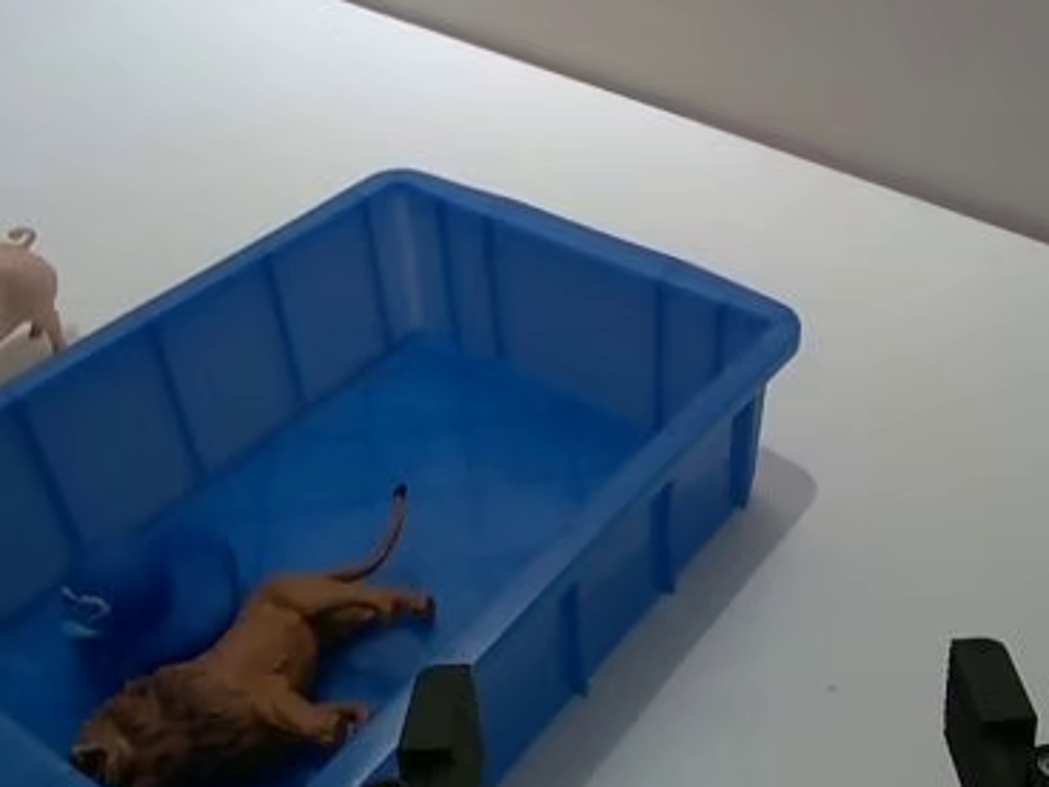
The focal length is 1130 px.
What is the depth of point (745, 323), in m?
0.368
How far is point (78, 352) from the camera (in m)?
0.333
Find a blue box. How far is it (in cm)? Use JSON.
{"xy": [560, 386], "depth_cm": 43.4}
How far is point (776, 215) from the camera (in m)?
0.556
